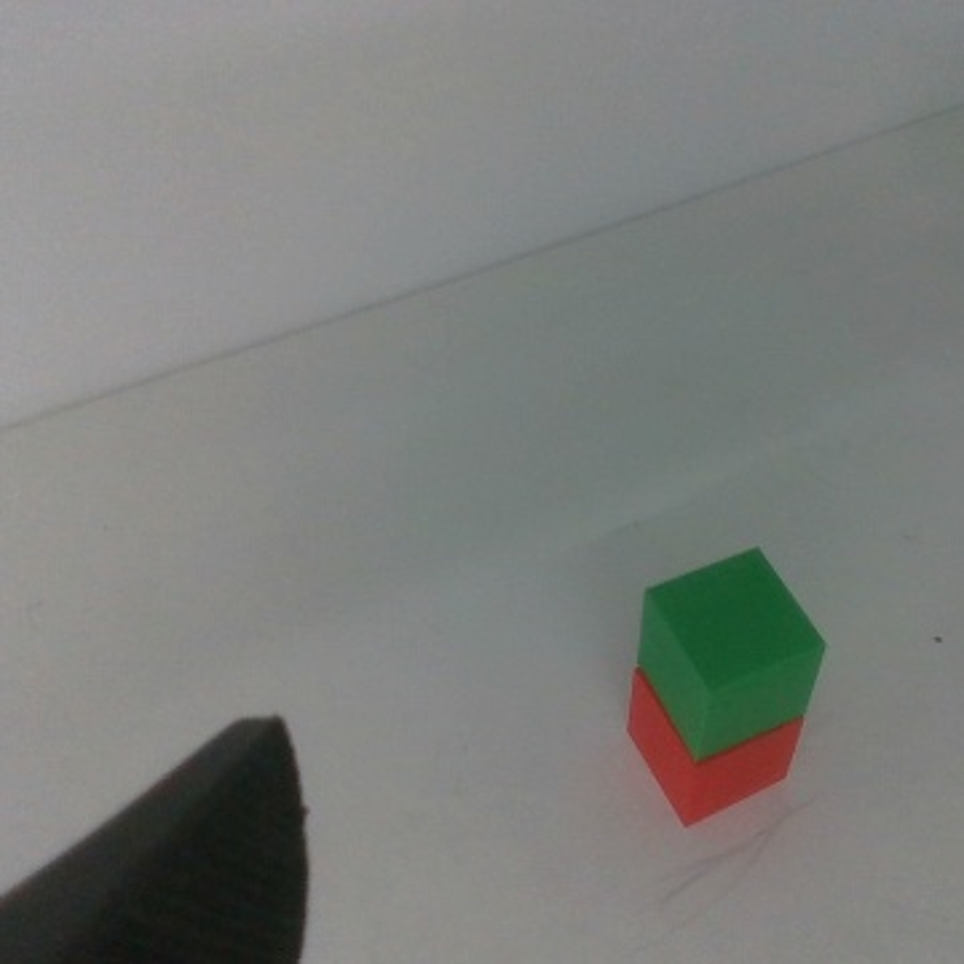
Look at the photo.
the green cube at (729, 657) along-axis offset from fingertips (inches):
11.2
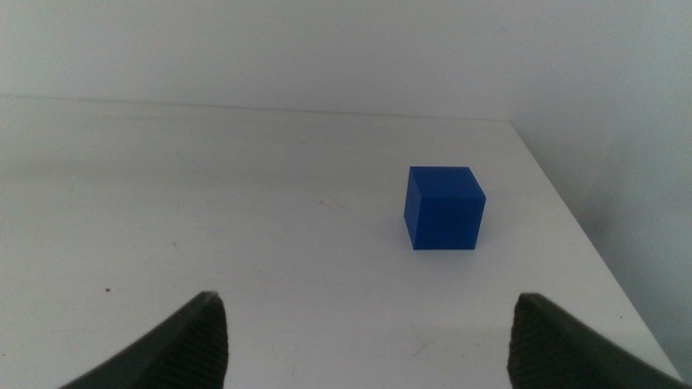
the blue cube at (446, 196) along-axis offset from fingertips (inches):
10.0
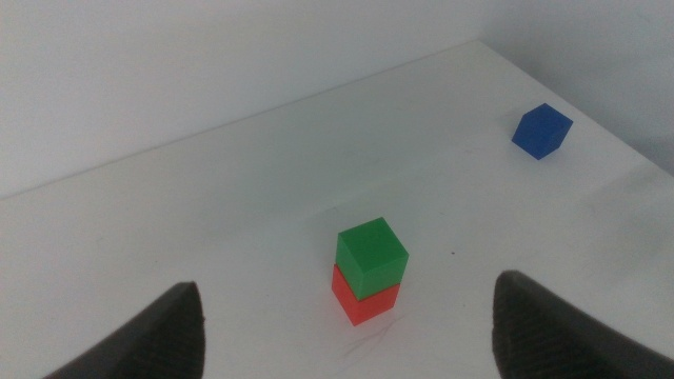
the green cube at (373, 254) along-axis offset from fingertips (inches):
11.5
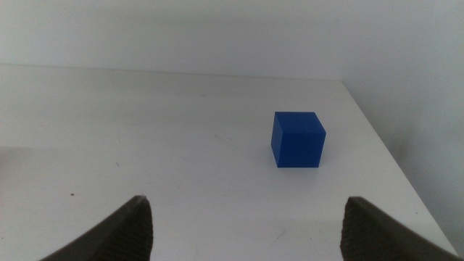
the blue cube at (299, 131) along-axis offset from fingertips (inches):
10.0
